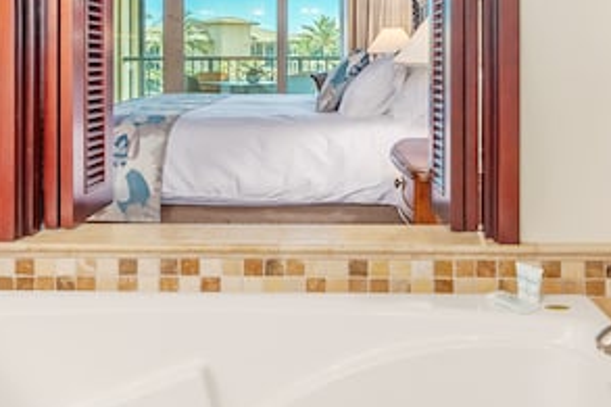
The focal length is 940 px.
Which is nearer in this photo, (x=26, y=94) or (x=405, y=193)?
(x=26, y=94)

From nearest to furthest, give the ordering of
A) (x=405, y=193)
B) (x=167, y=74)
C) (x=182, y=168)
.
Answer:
(x=405, y=193) → (x=182, y=168) → (x=167, y=74)

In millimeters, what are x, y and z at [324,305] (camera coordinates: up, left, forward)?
(-208, -39, 1919)

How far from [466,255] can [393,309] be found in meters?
0.25

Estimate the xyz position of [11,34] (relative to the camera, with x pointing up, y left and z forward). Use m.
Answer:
(0.37, 0.65, 2.07)

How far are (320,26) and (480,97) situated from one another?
677 cm

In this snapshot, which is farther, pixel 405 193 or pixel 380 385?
pixel 405 193

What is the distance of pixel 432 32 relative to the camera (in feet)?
8.17

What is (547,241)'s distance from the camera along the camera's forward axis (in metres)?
2.07

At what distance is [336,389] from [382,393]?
0.09 metres

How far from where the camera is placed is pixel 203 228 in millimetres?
2259

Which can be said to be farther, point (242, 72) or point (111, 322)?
point (242, 72)

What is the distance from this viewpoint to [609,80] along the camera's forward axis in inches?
80.2

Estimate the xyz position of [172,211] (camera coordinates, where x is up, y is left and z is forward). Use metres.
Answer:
(-0.04, 0.65, 4.61)

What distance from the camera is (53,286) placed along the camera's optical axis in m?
2.10

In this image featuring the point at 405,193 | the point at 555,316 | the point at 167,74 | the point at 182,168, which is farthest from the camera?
the point at 167,74

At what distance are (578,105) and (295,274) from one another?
2.40ft

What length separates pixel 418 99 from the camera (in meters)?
5.02

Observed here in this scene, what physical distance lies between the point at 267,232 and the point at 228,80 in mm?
6747

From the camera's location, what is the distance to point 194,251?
2093mm

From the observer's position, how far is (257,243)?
6.89 feet

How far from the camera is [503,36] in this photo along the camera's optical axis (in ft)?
6.57

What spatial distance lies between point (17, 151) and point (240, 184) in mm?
2468
